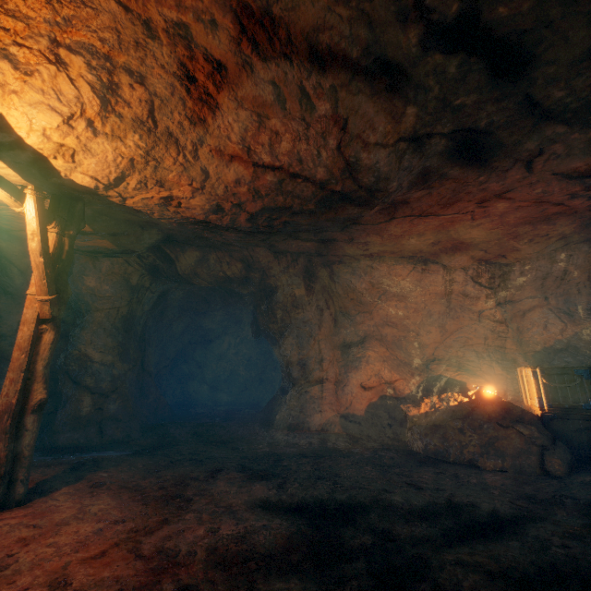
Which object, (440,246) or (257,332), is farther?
(257,332)

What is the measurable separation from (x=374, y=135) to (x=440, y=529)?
4.91 metres

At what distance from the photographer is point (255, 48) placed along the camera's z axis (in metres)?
3.47

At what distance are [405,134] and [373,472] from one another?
5.36 meters

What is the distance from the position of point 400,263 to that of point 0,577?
9.30 m

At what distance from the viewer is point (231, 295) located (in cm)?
1297

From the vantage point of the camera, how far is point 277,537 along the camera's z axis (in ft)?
10.7

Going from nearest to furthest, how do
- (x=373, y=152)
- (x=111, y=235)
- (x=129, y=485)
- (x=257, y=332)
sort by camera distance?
1. (x=373, y=152)
2. (x=129, y=485)
3. (x=111, y=235)
4. (x=257, y=332)

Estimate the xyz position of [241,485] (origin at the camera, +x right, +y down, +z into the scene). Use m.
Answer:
(-0.83, 2.92, 4.55)

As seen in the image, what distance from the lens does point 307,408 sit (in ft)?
28.8

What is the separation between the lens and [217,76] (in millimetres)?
3756

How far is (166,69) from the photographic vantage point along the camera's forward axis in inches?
142

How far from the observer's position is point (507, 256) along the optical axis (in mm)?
8367

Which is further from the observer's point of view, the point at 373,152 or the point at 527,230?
the point at 527,230

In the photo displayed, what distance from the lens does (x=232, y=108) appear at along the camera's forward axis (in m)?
3.99

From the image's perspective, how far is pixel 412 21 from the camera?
3.00 meters

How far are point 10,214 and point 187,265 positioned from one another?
3.93 meters

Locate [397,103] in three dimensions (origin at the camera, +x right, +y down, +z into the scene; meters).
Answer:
(1.28, -2.40, 3.70)

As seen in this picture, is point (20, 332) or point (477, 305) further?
point (477, 305)

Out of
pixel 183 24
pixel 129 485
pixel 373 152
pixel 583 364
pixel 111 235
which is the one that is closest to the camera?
pixel 183 24

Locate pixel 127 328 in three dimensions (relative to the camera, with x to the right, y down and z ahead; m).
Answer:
(-5.07, 0.99, 8.95)

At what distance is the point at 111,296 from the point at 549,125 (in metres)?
10.0

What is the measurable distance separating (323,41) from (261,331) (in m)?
10.5
